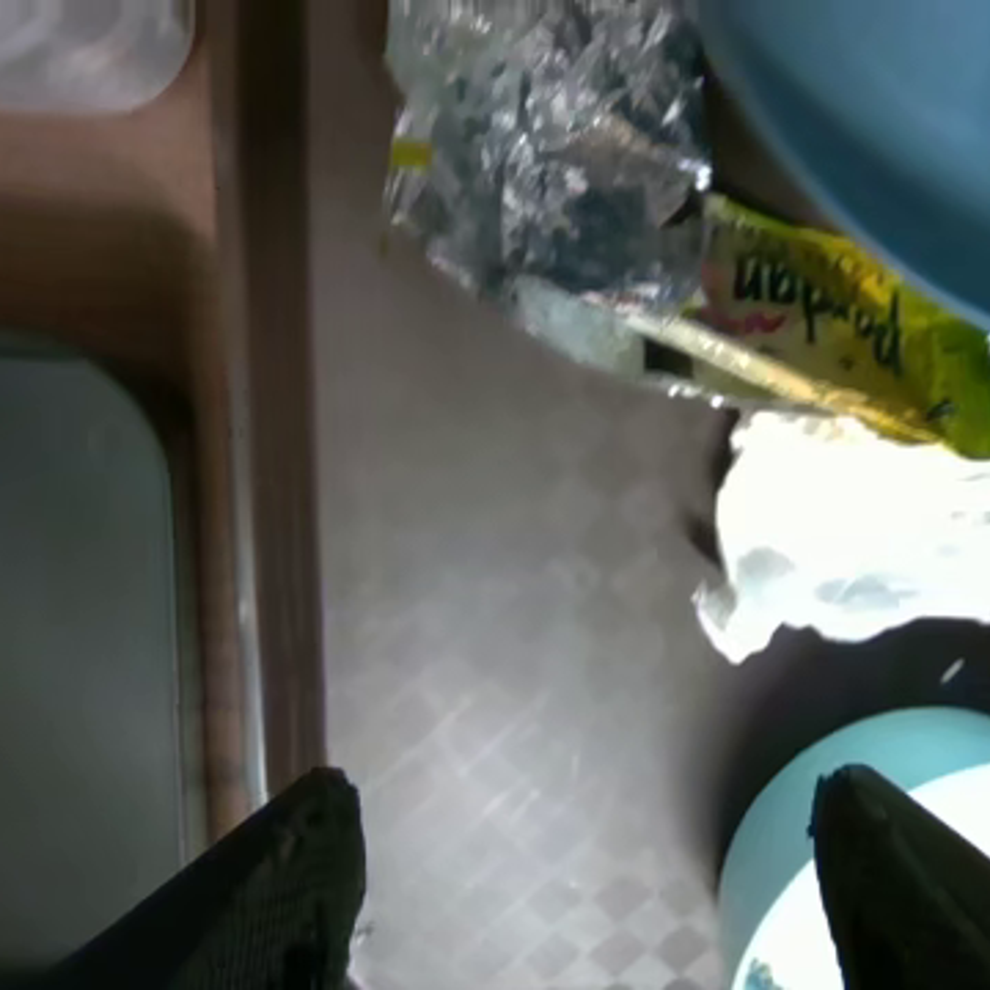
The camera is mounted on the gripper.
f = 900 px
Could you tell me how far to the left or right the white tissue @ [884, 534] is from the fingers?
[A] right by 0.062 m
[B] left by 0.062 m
[A] right by 0.062 m
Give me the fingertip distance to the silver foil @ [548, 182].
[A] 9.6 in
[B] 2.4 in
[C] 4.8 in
[C] 4.8 in
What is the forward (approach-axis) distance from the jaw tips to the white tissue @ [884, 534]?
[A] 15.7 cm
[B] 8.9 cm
[B] 8.9 cm
